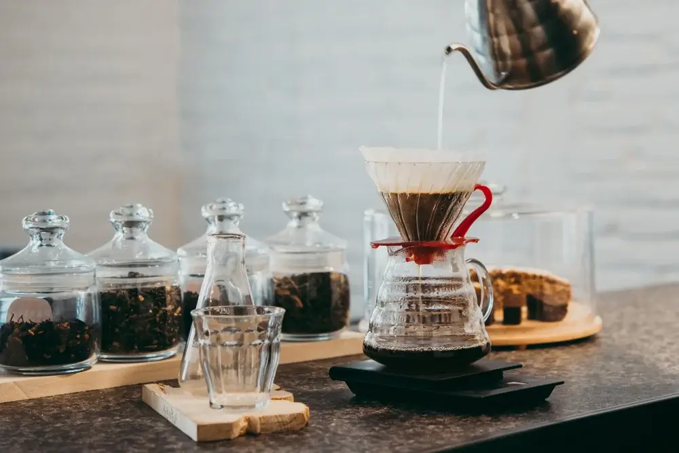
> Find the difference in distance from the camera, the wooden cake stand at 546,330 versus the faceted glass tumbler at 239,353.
1.3 ft
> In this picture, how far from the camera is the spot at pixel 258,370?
4.0 ft
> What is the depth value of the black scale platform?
4.1 ft
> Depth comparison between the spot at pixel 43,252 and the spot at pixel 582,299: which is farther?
the spot at pixel 582,299
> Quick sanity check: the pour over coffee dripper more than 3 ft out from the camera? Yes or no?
yes
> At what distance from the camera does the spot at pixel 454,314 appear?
4.2 ft
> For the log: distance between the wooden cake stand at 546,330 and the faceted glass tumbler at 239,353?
1.6 ft
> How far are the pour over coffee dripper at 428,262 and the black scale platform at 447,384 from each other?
0.4 ft
